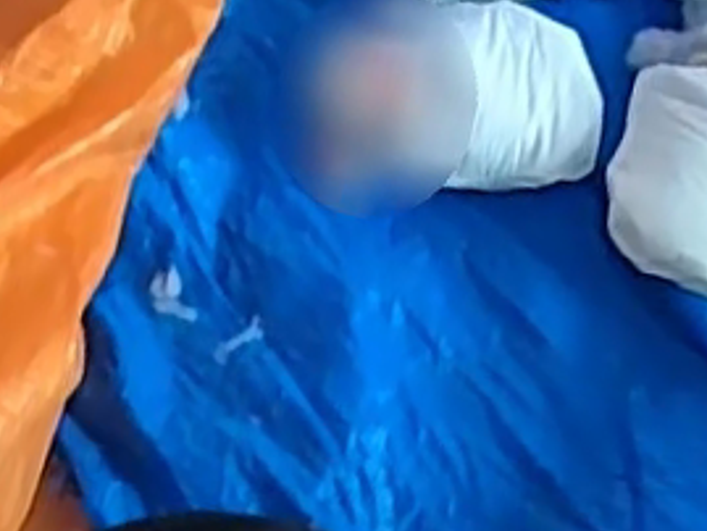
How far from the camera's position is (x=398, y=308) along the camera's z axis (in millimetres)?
889

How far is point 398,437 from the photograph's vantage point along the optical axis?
850mm

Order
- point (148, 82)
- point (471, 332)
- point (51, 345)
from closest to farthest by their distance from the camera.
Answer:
point (51, 345)
point (148, 82)
point (471, 332)

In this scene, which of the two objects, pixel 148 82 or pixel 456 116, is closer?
pixel 148 82

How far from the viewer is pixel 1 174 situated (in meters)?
0.744

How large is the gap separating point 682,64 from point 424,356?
0.247 metres

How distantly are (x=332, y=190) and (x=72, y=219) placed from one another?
20.2 cm

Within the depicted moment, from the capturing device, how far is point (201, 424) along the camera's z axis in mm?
830

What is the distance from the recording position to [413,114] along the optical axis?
35.51 inches

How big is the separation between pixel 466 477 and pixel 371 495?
0.056m

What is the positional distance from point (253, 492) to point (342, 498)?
0.051 meters

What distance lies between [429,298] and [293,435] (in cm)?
12.6

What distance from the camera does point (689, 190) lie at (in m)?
0.877

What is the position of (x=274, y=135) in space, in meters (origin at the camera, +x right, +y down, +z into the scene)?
(-0.050, -0.083, 0.937)

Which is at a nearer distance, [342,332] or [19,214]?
[19,214]

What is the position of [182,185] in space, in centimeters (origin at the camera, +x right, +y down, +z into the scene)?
(-10.4, -4.9, 89.6)

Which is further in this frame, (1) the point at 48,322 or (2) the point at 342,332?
(2) the point at 342,332

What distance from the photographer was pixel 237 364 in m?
0.855

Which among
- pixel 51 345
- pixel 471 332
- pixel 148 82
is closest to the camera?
pixel 51 345

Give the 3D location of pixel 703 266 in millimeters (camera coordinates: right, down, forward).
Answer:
(205, 1, 883)

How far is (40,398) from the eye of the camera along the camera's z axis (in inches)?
27.09

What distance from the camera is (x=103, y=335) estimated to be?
84.7 centimetres

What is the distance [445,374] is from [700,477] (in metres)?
0.154
